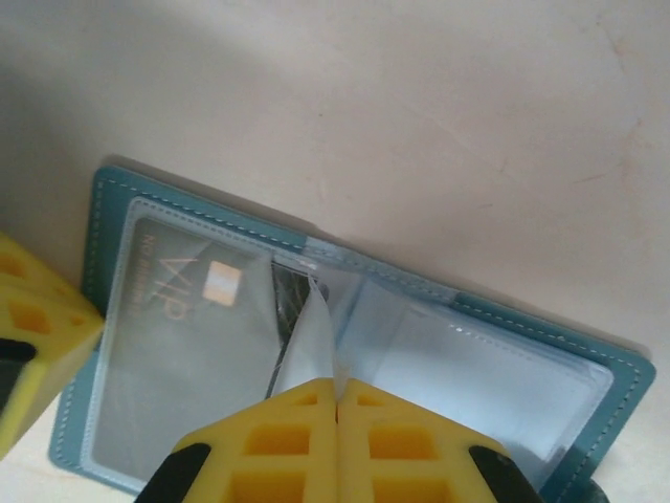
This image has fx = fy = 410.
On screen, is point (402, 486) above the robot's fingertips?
no
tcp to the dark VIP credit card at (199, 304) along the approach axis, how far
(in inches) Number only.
1.2
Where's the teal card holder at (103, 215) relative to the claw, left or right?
left
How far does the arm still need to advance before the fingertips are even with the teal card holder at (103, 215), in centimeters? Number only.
3.7
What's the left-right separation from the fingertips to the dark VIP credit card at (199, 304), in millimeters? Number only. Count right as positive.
-40
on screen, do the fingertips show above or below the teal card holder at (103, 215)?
below
